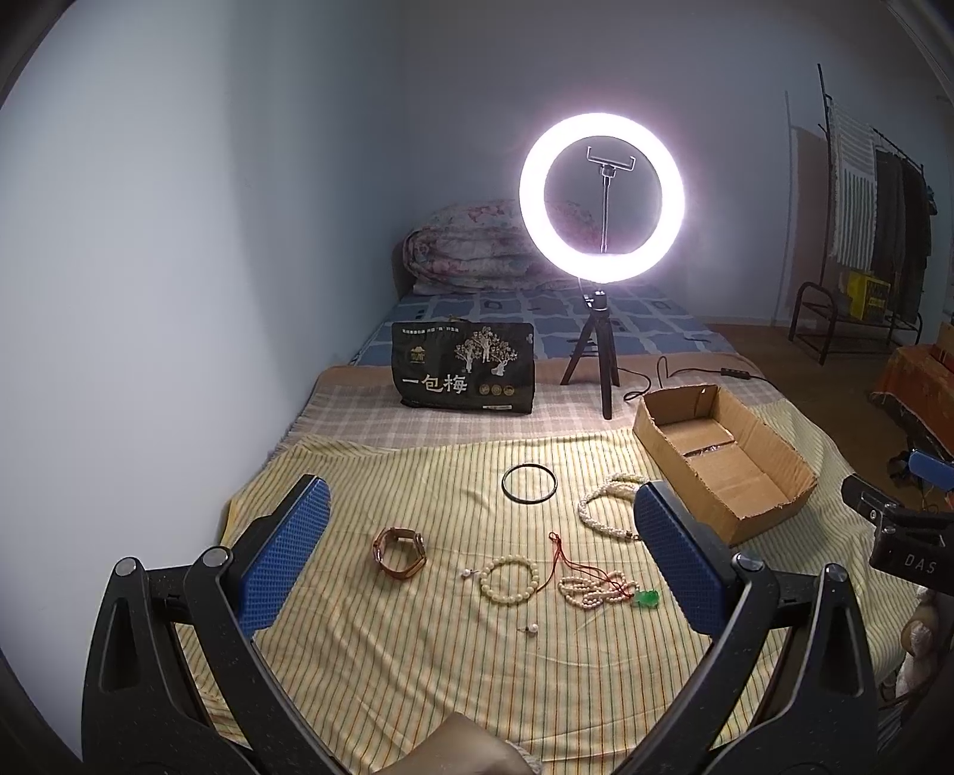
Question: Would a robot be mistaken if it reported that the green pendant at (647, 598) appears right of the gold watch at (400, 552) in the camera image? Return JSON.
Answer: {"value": "no"}

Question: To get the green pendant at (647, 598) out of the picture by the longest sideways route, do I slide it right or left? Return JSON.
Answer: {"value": "left"}

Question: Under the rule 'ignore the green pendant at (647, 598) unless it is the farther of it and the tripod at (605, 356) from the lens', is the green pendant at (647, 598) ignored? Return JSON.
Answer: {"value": "yes"}

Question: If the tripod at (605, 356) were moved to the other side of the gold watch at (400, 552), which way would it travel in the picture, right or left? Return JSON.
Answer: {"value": "left"}

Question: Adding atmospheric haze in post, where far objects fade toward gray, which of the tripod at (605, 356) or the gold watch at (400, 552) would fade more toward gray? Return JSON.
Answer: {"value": "the tripod"}

